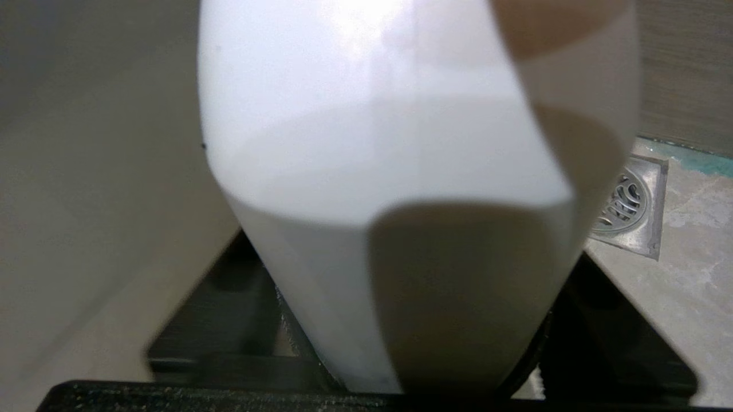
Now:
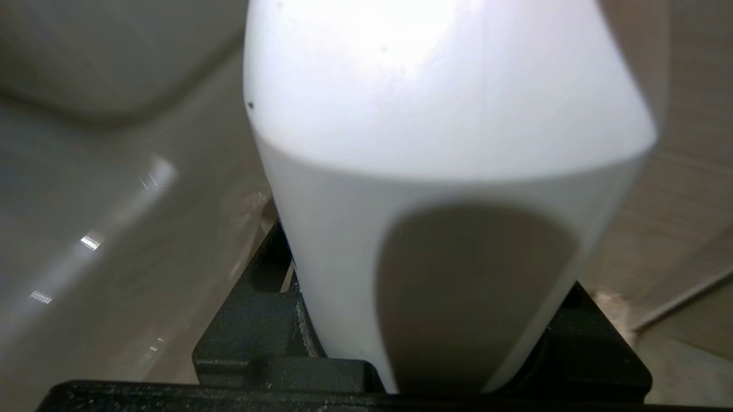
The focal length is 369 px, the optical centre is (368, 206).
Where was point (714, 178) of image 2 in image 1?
out of view
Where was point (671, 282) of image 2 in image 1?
out of view
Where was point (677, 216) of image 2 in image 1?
out of view
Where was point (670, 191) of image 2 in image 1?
out of view
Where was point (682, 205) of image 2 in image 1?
out of view
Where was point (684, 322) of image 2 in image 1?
out of view
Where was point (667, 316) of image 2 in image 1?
out of view
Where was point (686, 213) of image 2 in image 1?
out of view
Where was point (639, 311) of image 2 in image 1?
out of view
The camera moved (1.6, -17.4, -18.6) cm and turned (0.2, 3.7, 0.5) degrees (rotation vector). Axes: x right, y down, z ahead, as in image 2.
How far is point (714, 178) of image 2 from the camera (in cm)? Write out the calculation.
In image 1: out of view, so can't triangulate
Depth ≈ 26.5 cm
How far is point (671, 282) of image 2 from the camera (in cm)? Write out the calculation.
In image 1: out of view, so can't triangulate
Depth ≈ 34.0 cm
